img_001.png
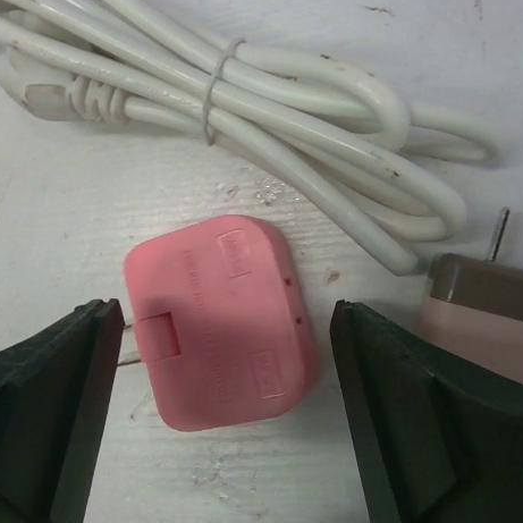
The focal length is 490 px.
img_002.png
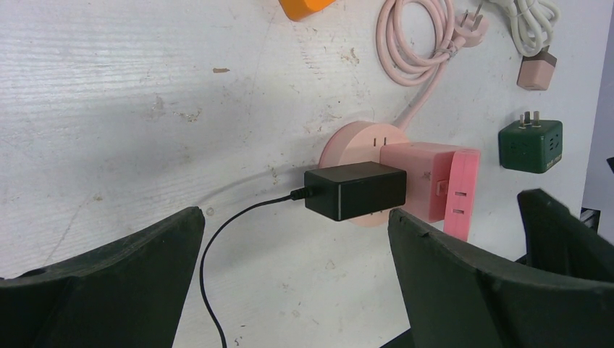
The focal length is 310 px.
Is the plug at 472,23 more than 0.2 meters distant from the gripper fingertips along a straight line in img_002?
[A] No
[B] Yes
[B]
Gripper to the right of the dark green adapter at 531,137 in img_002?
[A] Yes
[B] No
[B]
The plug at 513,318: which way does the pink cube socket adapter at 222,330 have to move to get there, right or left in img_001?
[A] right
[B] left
[A]
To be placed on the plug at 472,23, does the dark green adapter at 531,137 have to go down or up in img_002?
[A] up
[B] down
[A]
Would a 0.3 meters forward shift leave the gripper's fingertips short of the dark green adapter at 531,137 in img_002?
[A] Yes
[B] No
[B]
